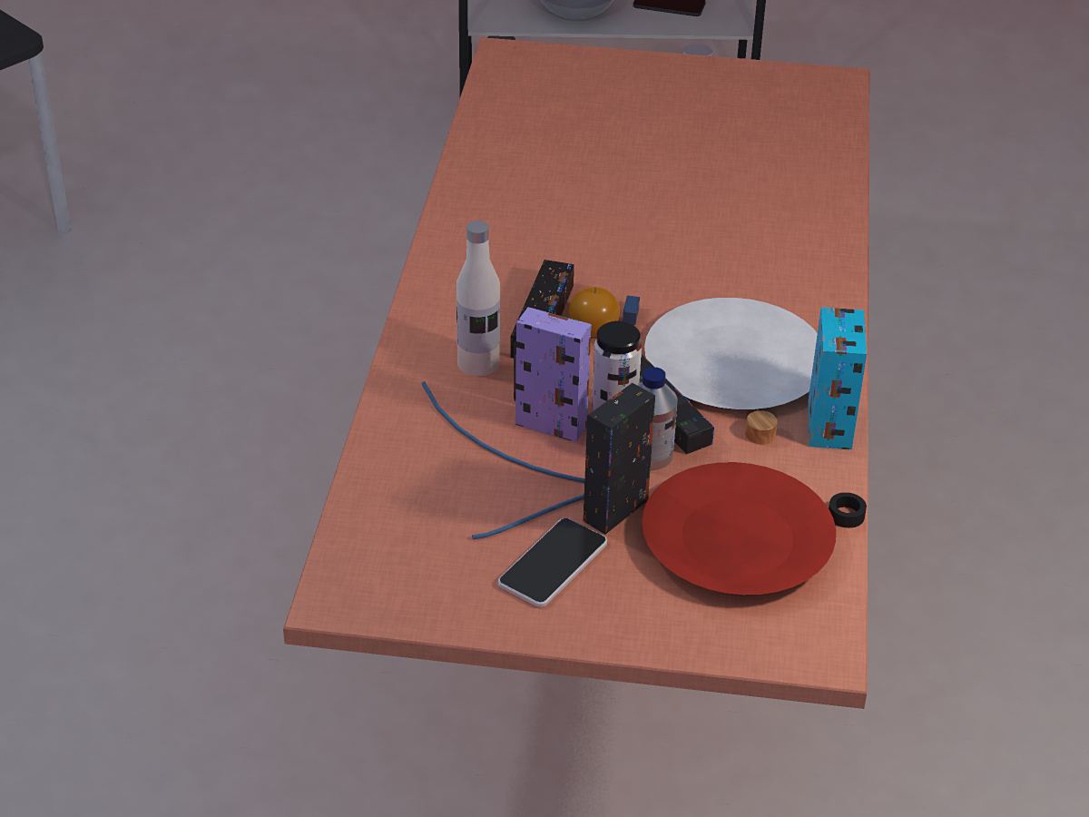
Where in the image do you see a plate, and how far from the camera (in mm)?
(734, 352), 2706 mm

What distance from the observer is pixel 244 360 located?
12.336 feet

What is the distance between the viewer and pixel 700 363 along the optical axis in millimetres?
2685

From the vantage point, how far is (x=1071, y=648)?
3195mm

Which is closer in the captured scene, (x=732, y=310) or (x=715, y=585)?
(x=715, y=585)

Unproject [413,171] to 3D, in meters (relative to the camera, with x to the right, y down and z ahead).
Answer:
(-0.298, -0.539, 4.308)

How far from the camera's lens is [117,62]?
15.313ft

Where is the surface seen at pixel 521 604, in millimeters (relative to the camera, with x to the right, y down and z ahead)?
(-28, 239, 2318)

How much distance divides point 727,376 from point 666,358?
0.295ft

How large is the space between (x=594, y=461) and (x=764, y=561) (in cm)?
24.8

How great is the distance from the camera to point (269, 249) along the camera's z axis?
4060mm

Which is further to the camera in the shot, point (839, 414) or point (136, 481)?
point (136, 481)

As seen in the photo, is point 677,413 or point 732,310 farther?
point 732,310

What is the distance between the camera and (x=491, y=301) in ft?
8.490

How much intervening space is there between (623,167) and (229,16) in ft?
6.866

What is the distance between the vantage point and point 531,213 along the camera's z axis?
297.9 centimetres

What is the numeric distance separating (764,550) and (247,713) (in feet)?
3.449

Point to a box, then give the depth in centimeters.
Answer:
(837, 378), 247.7 centimeters

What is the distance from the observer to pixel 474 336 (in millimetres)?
2617
